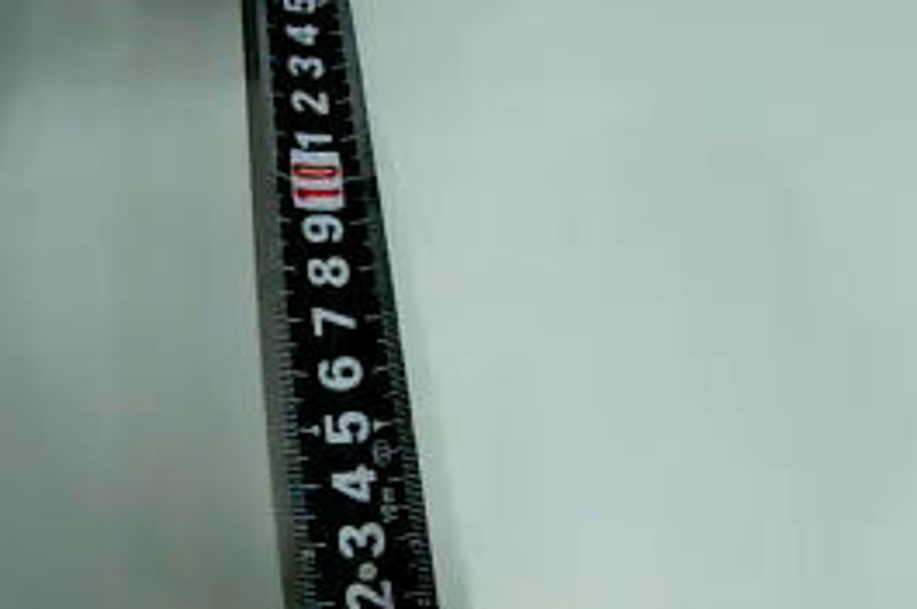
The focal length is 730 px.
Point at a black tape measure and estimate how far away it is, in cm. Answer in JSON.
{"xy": [351, 479], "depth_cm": 11.7}
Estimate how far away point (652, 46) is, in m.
0.170
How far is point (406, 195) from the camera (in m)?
0.157
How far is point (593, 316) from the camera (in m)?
0.148
